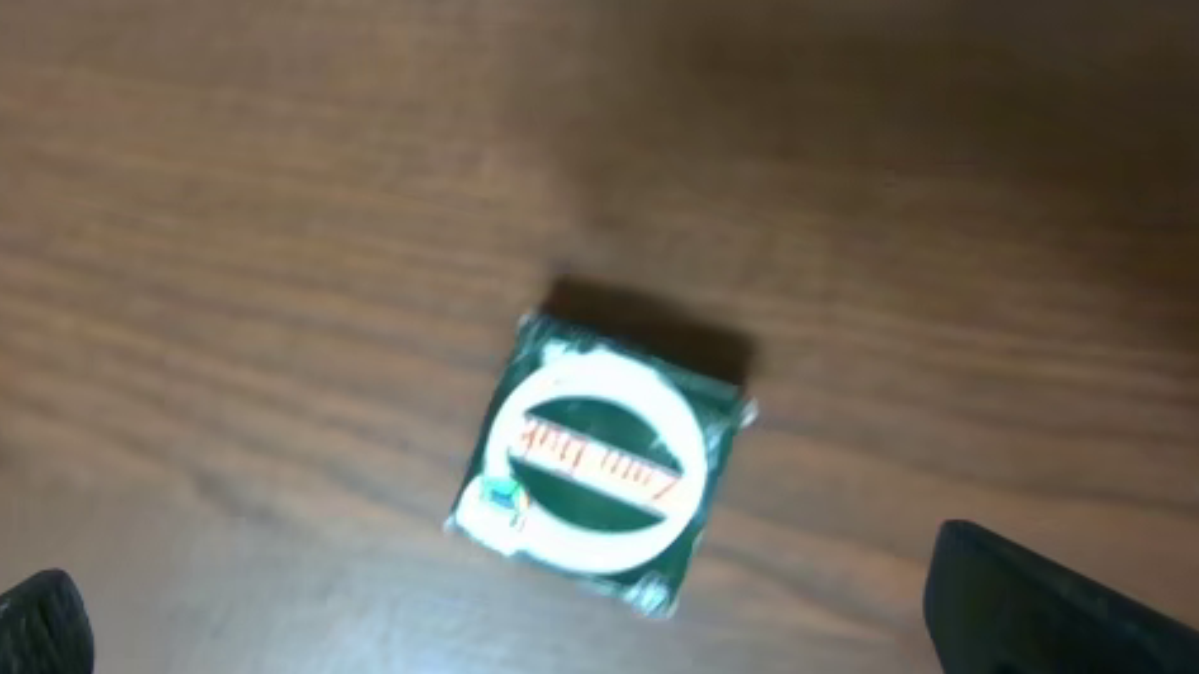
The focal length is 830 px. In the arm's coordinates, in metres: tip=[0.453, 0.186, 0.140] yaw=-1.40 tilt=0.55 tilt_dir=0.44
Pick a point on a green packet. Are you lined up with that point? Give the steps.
Green packet: pixel (609, 426)
Spot straight below the gripper: (558, 502)
Error right in the picture: about 0.014 m
Error up in the picture: about 0.020 m
Picture right, in the arm's axes = (cos(yaw), sin(yaw)) = (cos(-1.40), sin(-1.40)) = (0.170, -0.985)
Picture up, in the arm's axes = (-sin(yaw), cos(yaw)) = (0.985, 0.170)
Move = error right * picture right + error up * picture up = 0.014 * (0.170, -0.985) + 0.020 * (0.985, 0.170) = (0.022, -0.010) m
Target = tip + move = (0.453, 0.186) + (0.022, -0.010) = (0.475, 0.176) m
Distance to move = sqrt(0.022^2 + (-0.010)^2) = 0.024 m
Lined up (within 0.02 m)? 0.024 >= 0.02, so no
